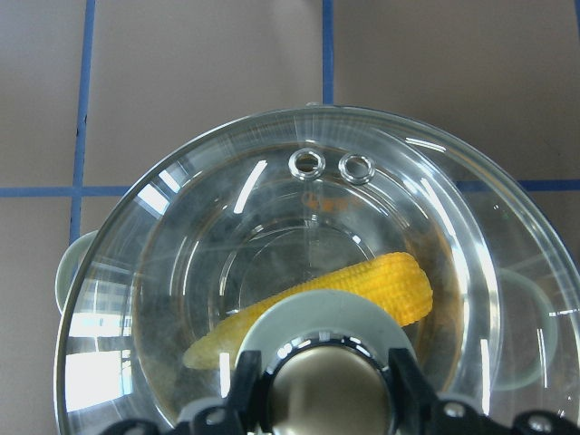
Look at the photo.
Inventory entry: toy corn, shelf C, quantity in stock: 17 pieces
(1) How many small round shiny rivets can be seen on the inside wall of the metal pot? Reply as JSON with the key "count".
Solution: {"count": 2}
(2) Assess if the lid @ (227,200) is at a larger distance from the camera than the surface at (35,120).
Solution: Nope.
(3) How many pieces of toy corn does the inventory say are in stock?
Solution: 17 pieces
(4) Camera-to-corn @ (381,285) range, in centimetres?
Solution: Roughly 23.8cm.
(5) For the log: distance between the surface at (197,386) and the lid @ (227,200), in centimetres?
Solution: Roughly 10.5cm.
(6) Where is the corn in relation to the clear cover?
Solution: The corn is under the clear cover, inside the pot.
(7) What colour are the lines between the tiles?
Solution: Blue
